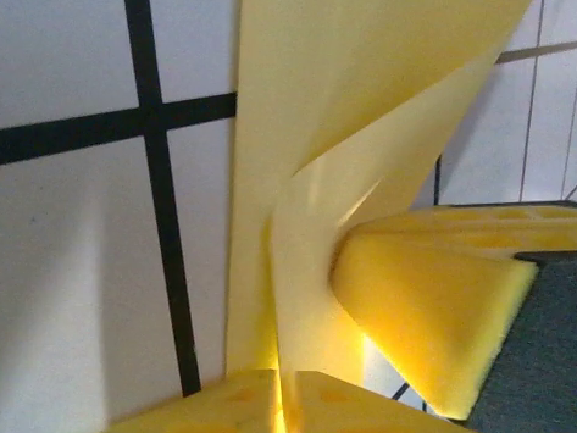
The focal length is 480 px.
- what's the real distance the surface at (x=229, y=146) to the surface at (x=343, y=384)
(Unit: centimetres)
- 5 centimetres
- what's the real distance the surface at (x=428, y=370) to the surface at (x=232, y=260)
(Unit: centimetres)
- 4 centimetres
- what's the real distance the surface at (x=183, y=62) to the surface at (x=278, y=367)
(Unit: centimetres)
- 6 centimetres
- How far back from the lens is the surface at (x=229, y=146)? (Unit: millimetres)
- 81 millimetres
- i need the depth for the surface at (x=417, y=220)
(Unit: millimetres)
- 118 millimetres
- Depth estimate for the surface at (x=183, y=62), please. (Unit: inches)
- 3 inches
